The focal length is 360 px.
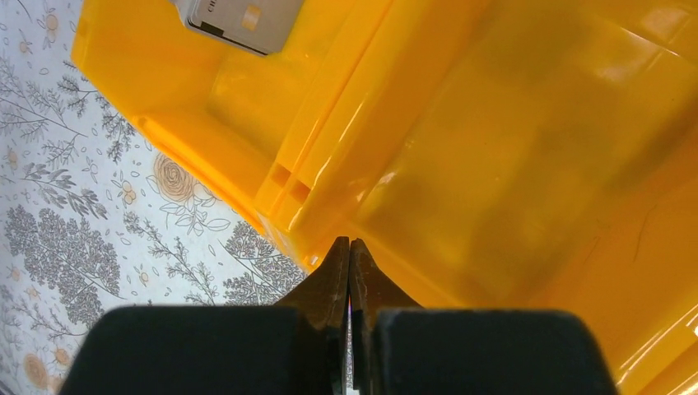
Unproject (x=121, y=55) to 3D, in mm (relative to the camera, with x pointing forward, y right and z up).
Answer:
(165, -108, 68)

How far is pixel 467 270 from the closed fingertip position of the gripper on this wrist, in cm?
7.4

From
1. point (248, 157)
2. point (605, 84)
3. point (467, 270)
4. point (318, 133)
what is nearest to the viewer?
point (318, 133)

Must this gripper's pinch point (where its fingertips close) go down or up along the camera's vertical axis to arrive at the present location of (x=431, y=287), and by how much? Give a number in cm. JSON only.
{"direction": "down", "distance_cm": 2.7}

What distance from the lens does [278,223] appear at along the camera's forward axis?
5.21 inches

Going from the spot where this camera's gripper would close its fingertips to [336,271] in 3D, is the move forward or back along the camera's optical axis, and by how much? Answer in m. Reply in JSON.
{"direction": "back", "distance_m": 0.046}

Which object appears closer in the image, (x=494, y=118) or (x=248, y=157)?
(x=494, y=118)

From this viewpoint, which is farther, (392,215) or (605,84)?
(392,215)

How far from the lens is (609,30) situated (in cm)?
14.8

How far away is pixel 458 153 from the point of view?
17.8cm

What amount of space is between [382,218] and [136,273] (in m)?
0.215

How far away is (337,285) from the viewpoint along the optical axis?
0.300 feet

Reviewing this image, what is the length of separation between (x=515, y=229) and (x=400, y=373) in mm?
164

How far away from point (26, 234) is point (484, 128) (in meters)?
0.408

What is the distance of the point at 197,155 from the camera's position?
18.6 cm

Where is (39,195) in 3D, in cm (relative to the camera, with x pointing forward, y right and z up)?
(31.4, -28.0, 0.6)

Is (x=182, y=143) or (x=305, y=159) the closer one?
(x=305, y=159)

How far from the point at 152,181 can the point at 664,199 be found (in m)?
0.298

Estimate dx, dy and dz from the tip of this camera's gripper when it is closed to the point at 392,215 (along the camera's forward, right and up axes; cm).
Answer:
(4.6, 2.3, 1.1)

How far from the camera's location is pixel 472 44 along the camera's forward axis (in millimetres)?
168

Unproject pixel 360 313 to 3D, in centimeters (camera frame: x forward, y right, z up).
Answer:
(7.5, 0.2, -2.3)

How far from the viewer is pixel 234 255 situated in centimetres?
24.5

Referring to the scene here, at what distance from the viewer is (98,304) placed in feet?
1.018

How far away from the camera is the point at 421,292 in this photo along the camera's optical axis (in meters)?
0.184

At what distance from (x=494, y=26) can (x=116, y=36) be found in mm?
172

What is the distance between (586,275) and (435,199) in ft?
0.245

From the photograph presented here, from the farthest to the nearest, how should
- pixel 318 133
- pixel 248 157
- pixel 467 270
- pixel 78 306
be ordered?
pixel 78 306, pixel 248 157, pixel 467 270, pixel 318 133
